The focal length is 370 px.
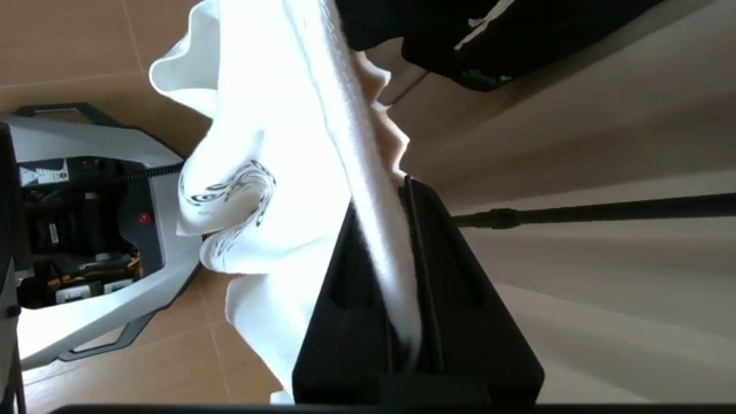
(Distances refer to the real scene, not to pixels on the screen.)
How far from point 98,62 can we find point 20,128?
1.092ft

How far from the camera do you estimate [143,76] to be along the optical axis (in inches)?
43.36

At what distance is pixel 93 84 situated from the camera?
3.429 feet

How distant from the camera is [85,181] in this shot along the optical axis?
2.866ft

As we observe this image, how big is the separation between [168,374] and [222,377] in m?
0.158

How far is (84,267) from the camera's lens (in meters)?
0.882

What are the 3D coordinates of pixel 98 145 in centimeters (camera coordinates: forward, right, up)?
(87.1, -62.9, 14.5)

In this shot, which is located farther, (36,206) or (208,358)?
(208,358)

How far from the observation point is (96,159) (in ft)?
2.886

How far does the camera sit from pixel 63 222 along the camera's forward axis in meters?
0.863

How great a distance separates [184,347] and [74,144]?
0.659m

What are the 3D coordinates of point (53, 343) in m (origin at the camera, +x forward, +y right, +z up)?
(0.795, -0.674, -0.296)

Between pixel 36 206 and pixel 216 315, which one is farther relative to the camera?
pixel 216 315

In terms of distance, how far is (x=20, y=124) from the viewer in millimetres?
822

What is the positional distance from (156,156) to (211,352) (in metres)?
0.638

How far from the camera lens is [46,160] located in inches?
33.22

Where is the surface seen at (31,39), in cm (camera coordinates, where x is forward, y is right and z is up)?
(99.6, -90.2, 45.3)

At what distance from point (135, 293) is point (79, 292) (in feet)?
0.453

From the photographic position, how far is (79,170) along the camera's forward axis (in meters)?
0.870

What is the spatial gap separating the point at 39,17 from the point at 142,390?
109.1 centimetres
